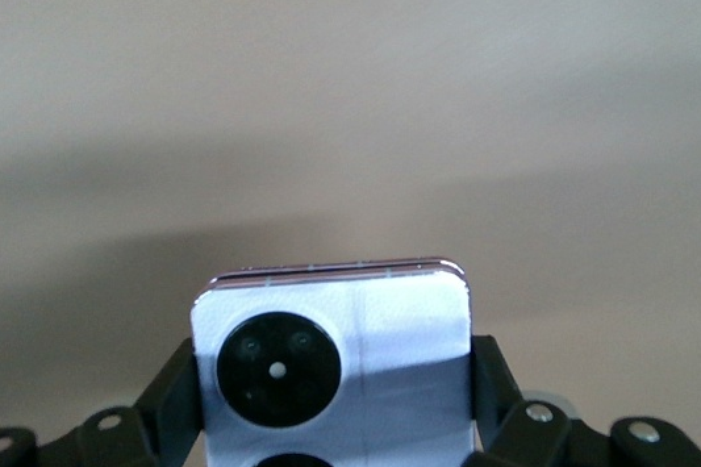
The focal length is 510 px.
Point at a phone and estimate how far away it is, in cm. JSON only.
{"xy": [334, 366], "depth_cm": 13.2}
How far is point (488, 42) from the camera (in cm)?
29.8
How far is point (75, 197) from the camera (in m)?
0.28
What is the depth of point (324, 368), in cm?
13.2
